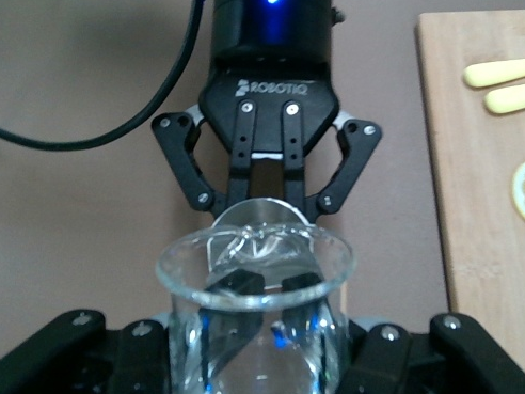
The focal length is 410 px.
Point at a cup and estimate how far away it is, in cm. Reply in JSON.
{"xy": [259, 322], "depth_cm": 10.8}
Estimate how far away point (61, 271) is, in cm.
32.9
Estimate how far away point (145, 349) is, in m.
0.101
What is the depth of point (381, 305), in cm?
30.6
